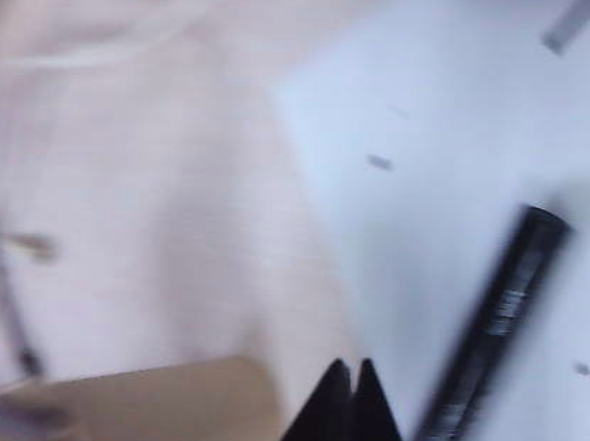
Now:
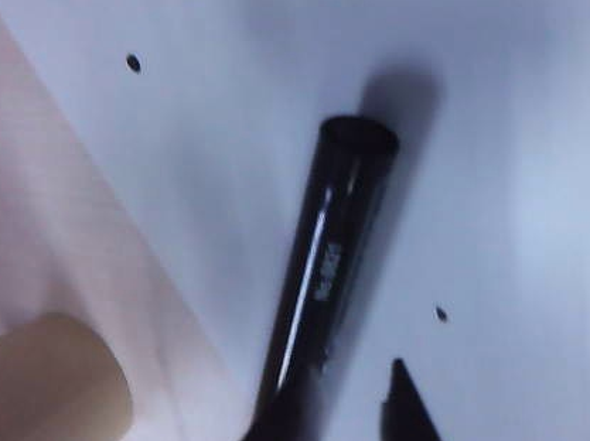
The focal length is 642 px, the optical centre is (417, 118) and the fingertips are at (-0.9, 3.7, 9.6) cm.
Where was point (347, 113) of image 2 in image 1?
[535, 206]
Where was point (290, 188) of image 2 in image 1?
[474, 265]
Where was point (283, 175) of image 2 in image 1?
[470, 255]
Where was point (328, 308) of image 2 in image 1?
[501, 343]
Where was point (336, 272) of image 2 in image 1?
[514, 312]
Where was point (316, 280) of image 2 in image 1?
[494, 318]
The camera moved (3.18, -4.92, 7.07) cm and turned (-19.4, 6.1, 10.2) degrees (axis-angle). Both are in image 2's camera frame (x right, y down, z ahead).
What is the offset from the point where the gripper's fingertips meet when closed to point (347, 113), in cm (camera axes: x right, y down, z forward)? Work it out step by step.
Same point in image 1: (535, 206)
Lens distortion: small
Corrected for the turn = (535, 206) rotated by (19.4, -6.1, -10.2) degrees = (461, -29)
Disparity in y = -29 − 113 = -142 px
Pixels from centre = -29 − 118 = -147 px
Depth = (focal length × move down − pixels from centre × move ahead) ÷ disparity = (642 × (-4.92) − (-147) × 7.07) ÷ (-142) = (-3158.64 − (-1039.29)) ÷ (-142) = -2119.35 ÷ (-142) = 14.9 cm
Right of the camera = (x − centre x) × depth ÷ focal length = (347 − 417) × 14.9 ÷ 642 = -1.6 cm
Down from the camera = (y − centre y) × depth ÷ focal length = (113 − 118) × 14.9 ÷ 642 = -0.1 cm
Offset = (right, down, depth) − fingertips = (-1.6, -0.1, 14.9) − (-0.9, 3.7, 9.6) = (-0.7, -3.8, 5.3) cm
Between the fingers? no
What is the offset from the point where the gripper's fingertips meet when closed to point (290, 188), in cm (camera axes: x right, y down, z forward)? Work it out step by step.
Same point in image 1: (474, 265)
Lens distortion: small
Corrected for the turn = (474, 265) rotated by (19.4, -6.1, -10.2) degrees = (410, 40)
Disparity in y = 40 − 188 = -148 px
Pixels from centre = 40 − 118 = -78 px
Depth = (focal length × move down − pixels from centre × move ahead) ÷ disparity = (642 × (-4.92) − (-78) × 7.07) ÷ (-148) = (-3158.64 − (-551.46)) ÷ (-148) = -2607.18 ÷ (-148) = 17.6 cm
Right of the camera = (x − centre x) × depth ÷ focal length = (290 − 417) × 17.6 ÷ 642 = -3.5 cm
Down from the camera = (y − centre y) × depth ÷ focal length = (188 − 118) × 17.6 ÷ 642 = 1.9 cm
Offset = (right, down, depth) − fingertips = (-3.5, 1.9, 17.6) − (-0.9, 3.7, 9.6) = (-2.6, -1.8, 8.0) cm
Between the fingers? no
